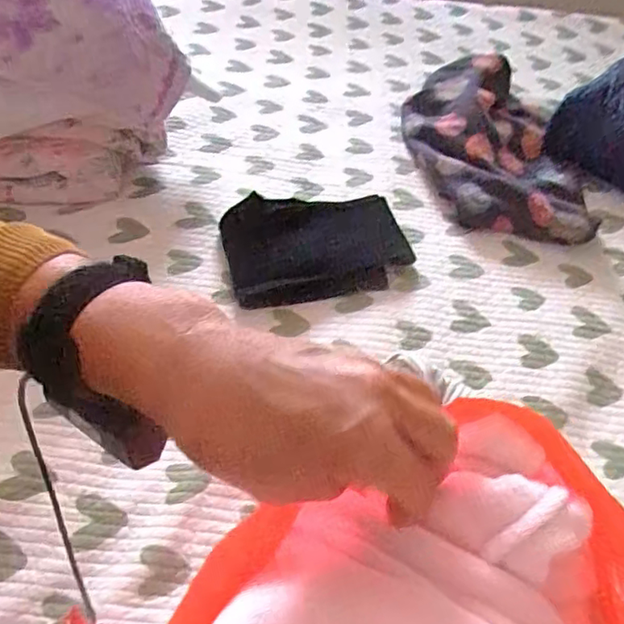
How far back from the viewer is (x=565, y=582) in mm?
318

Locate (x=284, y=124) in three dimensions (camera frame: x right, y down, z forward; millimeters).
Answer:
(-47, -312, 994)

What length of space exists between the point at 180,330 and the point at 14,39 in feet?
1.82

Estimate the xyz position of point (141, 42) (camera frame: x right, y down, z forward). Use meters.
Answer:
(-0.205, -0.324, 0.711)

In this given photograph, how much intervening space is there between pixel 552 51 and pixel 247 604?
1.31 m

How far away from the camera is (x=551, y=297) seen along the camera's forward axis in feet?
2.59

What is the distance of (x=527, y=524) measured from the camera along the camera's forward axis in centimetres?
27.8

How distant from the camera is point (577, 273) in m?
0.82

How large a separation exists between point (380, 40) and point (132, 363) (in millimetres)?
1135

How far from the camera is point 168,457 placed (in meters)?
0.59

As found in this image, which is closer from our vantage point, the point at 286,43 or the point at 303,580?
the point at 303,580

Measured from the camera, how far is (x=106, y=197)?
824 mm

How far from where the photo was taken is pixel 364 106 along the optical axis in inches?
41.00

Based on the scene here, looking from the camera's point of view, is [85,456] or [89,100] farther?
[89,100]

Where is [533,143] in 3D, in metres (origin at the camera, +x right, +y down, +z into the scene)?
(0.355, -0.270, 0.970)

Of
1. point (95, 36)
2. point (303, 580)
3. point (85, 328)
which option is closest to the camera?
point (85, 328)

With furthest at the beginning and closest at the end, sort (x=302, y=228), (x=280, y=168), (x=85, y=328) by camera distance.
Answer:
(x=280, y=168) → (x=302, y=228) → (x=85, y=328)

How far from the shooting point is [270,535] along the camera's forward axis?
0.31m

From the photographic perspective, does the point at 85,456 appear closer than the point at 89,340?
No

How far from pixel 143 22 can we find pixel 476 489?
0.67 metres

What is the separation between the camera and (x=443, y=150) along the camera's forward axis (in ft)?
3.04

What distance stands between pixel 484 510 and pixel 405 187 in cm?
69.6

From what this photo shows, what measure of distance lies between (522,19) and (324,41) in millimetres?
464
